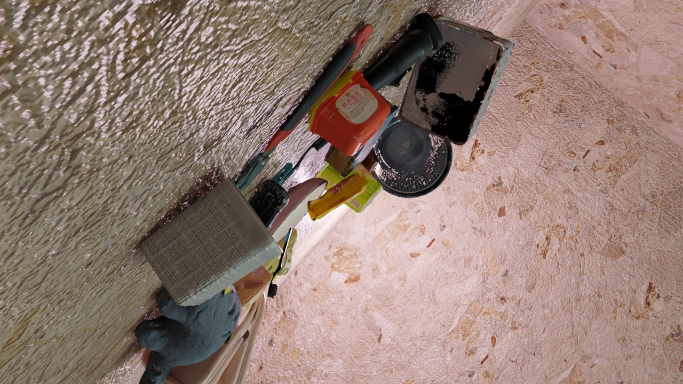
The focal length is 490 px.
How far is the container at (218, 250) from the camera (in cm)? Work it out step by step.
Edge pixels: (160, 281), (256, 213)
Real size ≈ 12.5 cm
Size in pixels = √((256 - 160)² + (281 - 213)²) = 118 px
Distance = focal length · real size / size in pixels = 490 · 12.5 / 118 = 51.9 cm
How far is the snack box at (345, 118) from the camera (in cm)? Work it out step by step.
Edge pixels: (363, 74), (308, 130)
Real size ≈ 10.3 cm
Size in pixels = √((363 - 308)² + (130 - 74)²) = 78 px
Distance = focal length · real size / size in pixels = 490 · 10.3 / 78 = 64.7 cm
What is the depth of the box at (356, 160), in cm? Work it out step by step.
Edge pixels: (330, 165), (398, 107)
Real size ≈ 16.5 cm
Size in pixels = √((398 - 330)² + (165 - 107)²) = 89 px
Distance = focal length · real size / size in pixels = 490 · 16.5 / 89 = 90.8 cm
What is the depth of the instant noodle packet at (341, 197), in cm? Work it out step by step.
Edge pixels: (307, 213), (365, 177)
Real size ≈ 13.0 cm
Size in pixels = √((365 - 307)² + (213 - 177)²) = 68 px
Distance = focal length · real size / size in pixels = 490 · 13.0 / 68 = 93.7 cm
